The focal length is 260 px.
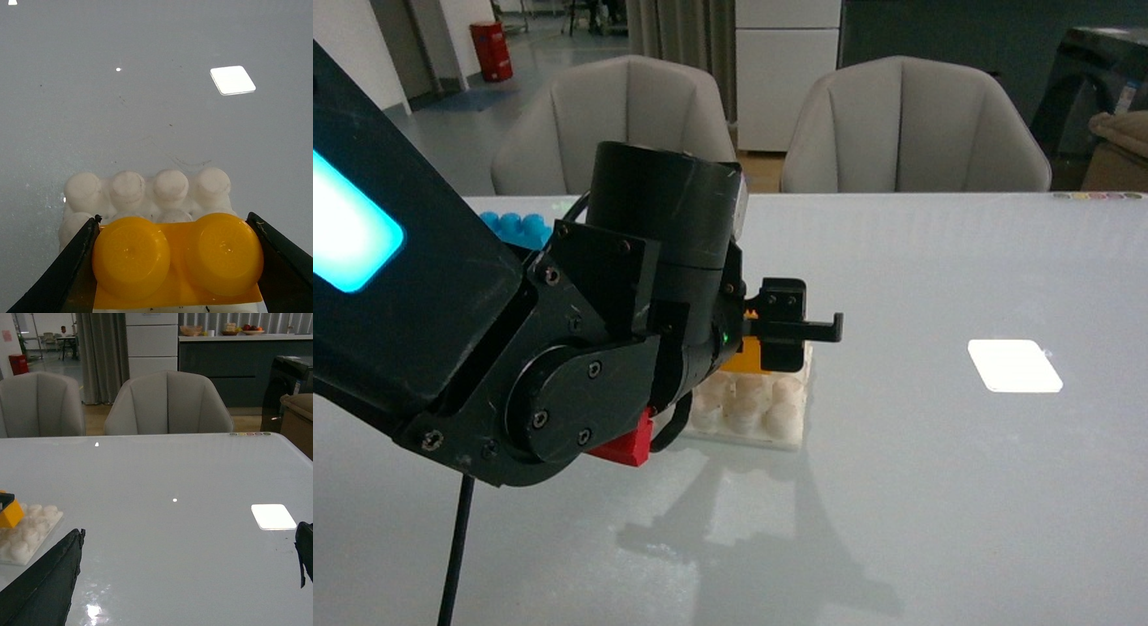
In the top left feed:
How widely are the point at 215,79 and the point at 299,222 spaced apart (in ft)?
0.578

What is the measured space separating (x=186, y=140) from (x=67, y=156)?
109mm

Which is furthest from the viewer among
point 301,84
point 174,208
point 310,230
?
point 301,84

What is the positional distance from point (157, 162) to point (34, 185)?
0.104 meters

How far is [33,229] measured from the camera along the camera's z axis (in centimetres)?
18.7

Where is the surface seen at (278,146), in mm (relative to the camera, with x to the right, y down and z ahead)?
(114, -9, 251)

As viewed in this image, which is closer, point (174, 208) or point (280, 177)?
point (174, 208)

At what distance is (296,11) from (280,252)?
460mm

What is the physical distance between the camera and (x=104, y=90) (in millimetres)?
280

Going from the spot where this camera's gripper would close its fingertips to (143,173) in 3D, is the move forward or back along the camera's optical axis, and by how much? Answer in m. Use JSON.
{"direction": "forward", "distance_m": 0.119}

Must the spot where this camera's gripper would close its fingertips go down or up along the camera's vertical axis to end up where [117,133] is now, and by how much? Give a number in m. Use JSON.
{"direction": "up", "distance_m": 0.045}

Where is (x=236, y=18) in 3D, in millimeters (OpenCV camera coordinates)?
(119, -207, 397)

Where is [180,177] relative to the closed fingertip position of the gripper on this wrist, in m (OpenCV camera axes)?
(0.014, -0.008, 0.085)

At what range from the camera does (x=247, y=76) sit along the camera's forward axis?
1.019ft

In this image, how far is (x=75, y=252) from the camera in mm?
77

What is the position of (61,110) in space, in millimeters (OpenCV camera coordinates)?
(-96, -46, 258)

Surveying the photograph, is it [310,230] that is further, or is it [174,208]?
[310,230]

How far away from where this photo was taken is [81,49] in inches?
12.71

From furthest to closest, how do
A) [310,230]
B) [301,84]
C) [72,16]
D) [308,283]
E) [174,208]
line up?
[72,16] > [301,84] > [310,230] > [174,208] > [308,283]

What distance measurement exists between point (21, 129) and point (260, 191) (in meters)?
0.222

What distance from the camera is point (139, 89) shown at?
286mm

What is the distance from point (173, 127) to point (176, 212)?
105mm

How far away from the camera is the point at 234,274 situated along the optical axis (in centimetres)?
8.0

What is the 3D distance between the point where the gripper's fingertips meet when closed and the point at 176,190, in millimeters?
79

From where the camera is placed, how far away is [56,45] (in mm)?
325

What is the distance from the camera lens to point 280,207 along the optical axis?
21.3 cm
